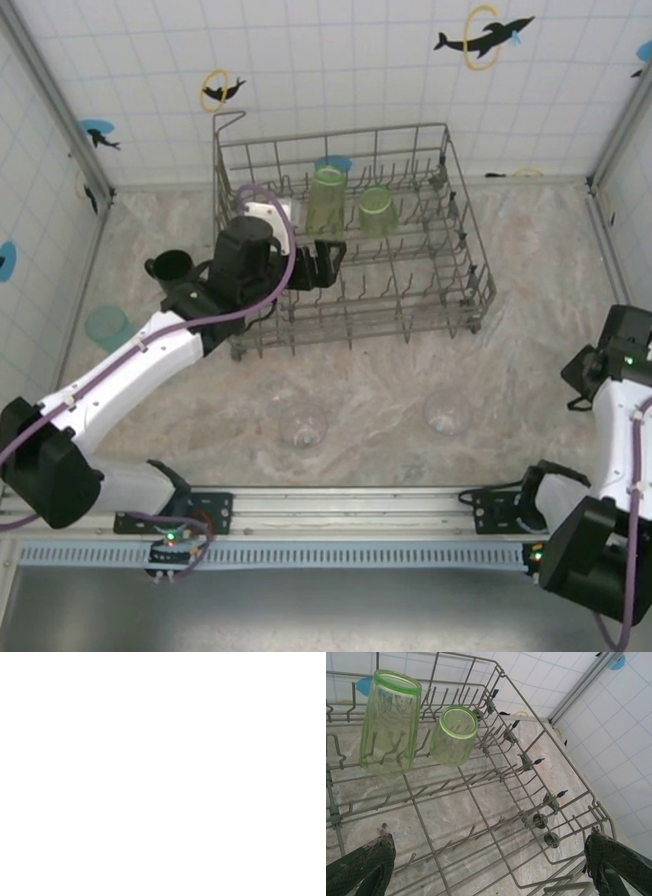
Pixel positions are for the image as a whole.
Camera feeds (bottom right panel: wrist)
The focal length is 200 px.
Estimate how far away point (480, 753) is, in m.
0.52
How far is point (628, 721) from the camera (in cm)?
61.3
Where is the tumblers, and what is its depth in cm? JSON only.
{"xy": [389, 723], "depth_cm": 26.9}
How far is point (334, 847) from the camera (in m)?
0.28
